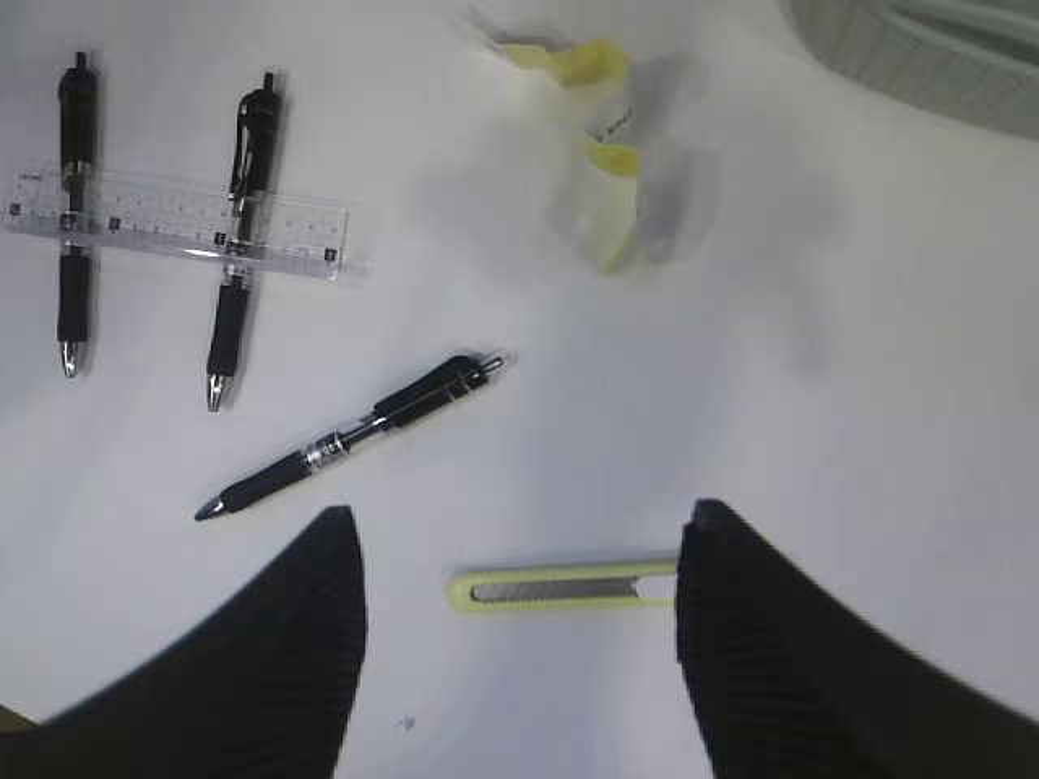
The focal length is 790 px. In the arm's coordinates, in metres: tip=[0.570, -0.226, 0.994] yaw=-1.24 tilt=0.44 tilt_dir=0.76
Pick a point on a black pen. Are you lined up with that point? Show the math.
Black pen: at (77, 90)
Spot straight below the gripper: (601, 407)
Gap right in the picture ≈ -0.236 m
Gap up in the picture ≈ 0.139 m
Picture right, in the arm's axes = (cos(yaw), sin(yaw)) = (cos(-1.24), sin(-1.24)) = (0.325, -0.946)
Picture up, in the arm's axes = (-sin(yaw), cos(yaw)) = (0.946, 0.325)
Move = gap right × picture right + gap up × picture up = -0.236 × (0.325, -0.946) + 0.139 × (0.946, 0.325) = (0.055, 0.268) m
New position = tip + move = (0.570, -0.226) + (0.055, 0.268) = (0.625, 0.042) m
Length of the move = √(0.055² + 0.268²) = 0.274 m
Lined up (within 0.02 m)? 0.274 ≥ 0.02, so no
